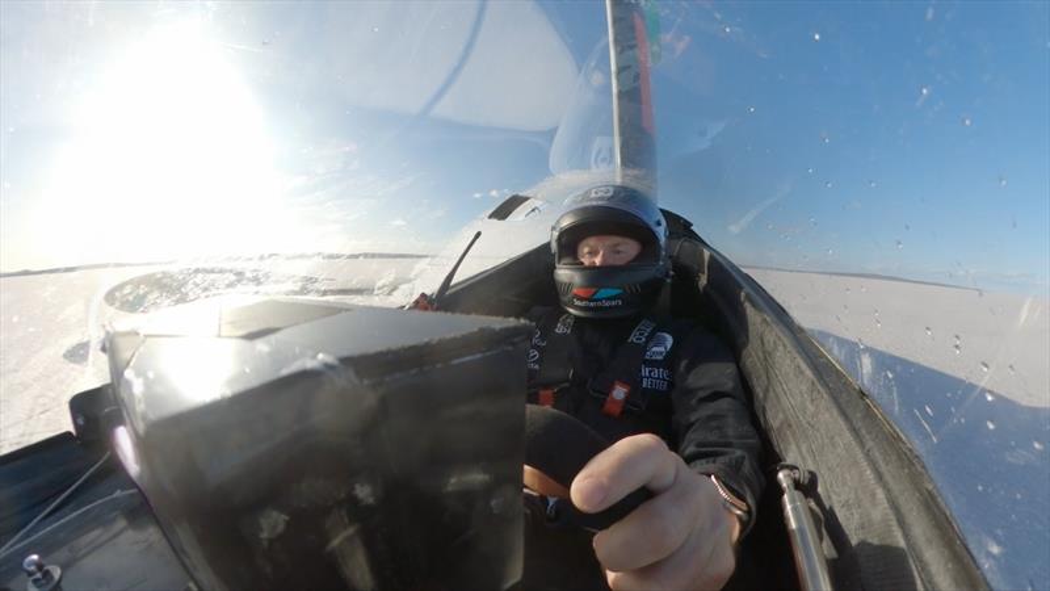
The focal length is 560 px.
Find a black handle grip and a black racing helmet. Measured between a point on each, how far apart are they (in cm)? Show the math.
Black handle grip: pixel (566, 461), depth ≈ 49.3 cm
Black racing helmet: pixel (609, 280), depth ≈ 110.9 cm
Offset across the image ≈ 22.1 cm
Depth offset = 110.9 - 49.3 = 61.6 cm
Distance = sqrt(offset across the image^2 + depth offset^2) = sqrt(22.1^2 + 61.6^2) = 65.4 cm
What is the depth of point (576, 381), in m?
1.05
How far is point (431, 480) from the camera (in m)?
0.37
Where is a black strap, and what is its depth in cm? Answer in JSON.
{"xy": [550, 352], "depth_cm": 110.0}
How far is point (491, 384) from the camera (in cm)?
37.9
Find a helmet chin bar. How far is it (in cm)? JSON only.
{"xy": [609, 289], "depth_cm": 111.1}
